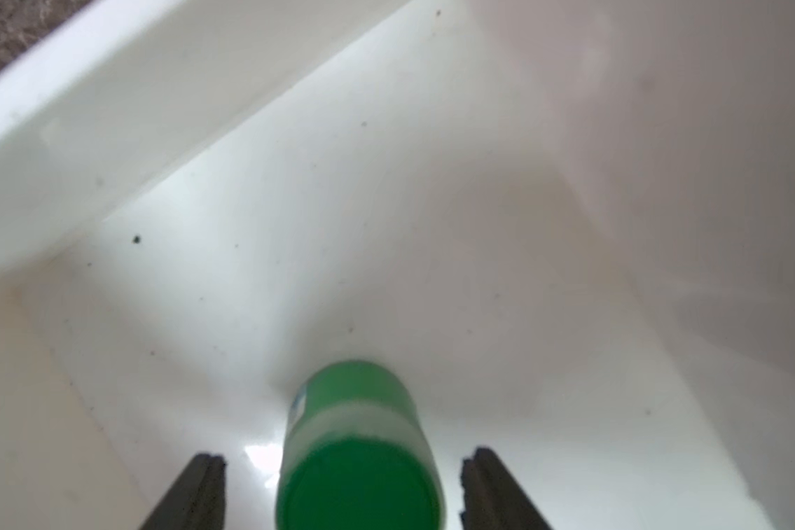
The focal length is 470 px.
Q: From this vantage point, how far off is the green paint can located at (356, 517)? Tell me briefly.
A: It's about 0.084 metres away.
Q: How much lateral travel brings the tool tip in line with the green paint can located at (356, 517)? Tell me briefly.
A: Should be 0.003 metres to the right.
